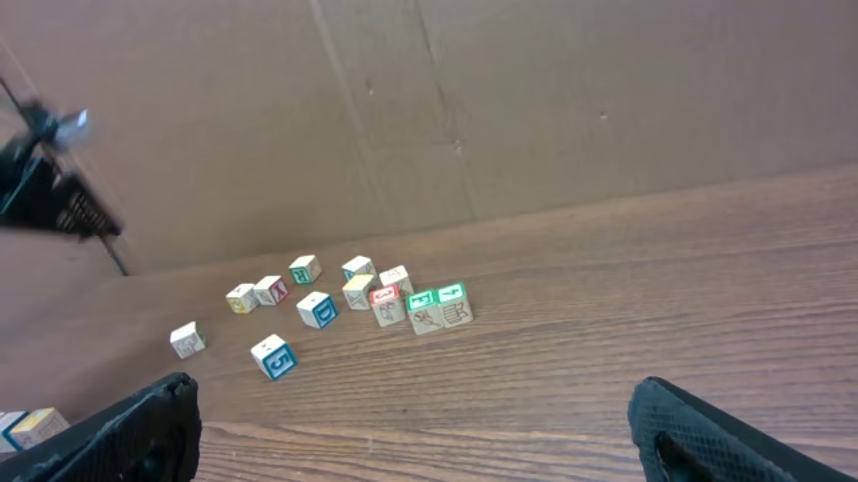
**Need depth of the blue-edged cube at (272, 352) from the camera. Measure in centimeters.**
44.0 cm

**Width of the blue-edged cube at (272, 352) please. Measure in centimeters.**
3.2 cm

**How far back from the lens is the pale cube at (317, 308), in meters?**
0.504 m

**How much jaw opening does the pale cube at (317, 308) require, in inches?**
1.7 in

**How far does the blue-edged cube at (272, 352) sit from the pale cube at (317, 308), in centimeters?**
7.8 cm

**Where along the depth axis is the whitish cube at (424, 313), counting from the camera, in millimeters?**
433 mm

